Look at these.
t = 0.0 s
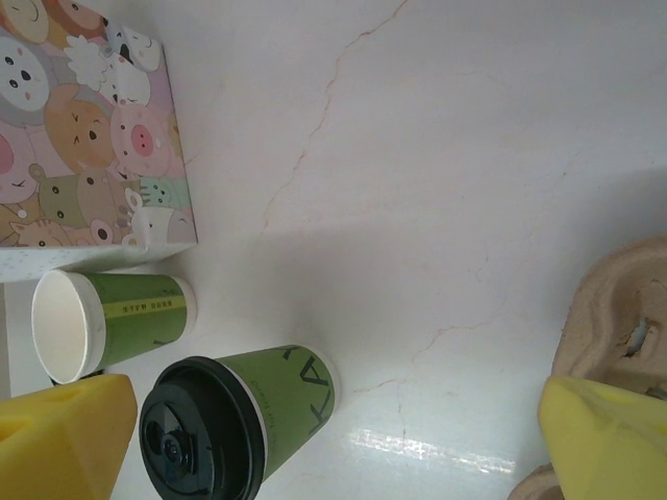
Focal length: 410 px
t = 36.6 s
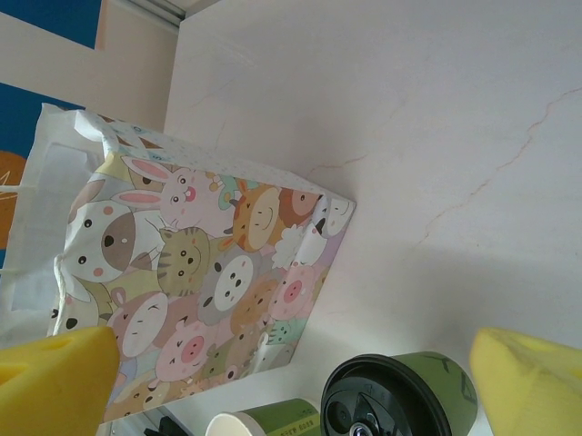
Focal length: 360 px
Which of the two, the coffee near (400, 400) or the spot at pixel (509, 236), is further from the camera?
spot at pixel (509, 236)
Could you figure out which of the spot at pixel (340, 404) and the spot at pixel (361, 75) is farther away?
spot at pixel (361, 75)
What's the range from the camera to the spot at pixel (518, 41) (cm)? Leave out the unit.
29.0
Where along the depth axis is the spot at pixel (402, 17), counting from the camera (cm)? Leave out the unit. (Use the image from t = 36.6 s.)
36.6
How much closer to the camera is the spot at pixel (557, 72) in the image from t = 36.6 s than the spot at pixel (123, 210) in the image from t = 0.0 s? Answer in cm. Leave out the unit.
6.0
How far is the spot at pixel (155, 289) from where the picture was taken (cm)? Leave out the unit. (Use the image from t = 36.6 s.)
24.3
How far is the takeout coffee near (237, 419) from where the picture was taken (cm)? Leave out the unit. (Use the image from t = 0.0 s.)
21.0
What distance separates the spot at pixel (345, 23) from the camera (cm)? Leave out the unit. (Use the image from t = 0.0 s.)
29.5
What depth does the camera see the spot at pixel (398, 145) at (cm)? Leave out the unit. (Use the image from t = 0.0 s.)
27.6
